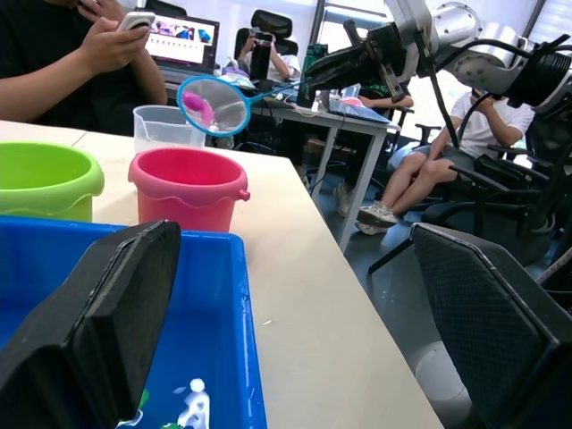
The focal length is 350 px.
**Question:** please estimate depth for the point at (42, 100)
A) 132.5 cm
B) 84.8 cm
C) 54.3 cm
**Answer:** B

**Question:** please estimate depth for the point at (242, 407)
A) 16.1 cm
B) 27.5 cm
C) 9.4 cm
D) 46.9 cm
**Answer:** A

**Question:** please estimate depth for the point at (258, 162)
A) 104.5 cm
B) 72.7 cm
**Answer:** B

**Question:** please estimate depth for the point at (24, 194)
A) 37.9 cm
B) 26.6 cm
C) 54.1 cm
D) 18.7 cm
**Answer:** B

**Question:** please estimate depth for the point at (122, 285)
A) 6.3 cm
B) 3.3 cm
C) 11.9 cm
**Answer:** A

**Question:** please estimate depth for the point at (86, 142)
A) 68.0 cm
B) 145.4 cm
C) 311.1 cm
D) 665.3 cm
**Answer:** A

